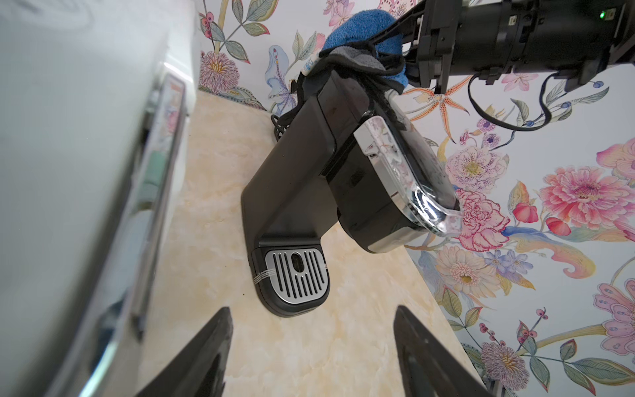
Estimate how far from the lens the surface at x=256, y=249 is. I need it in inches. About 11.6 in.
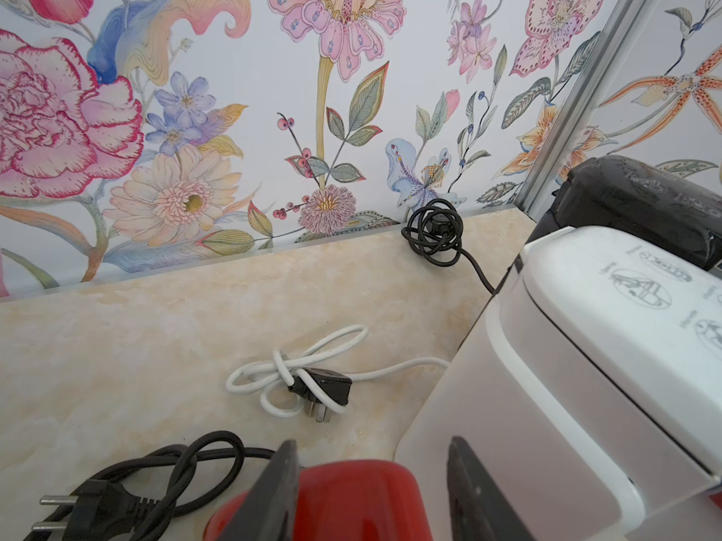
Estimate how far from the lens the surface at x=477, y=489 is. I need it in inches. About 2.9 in.
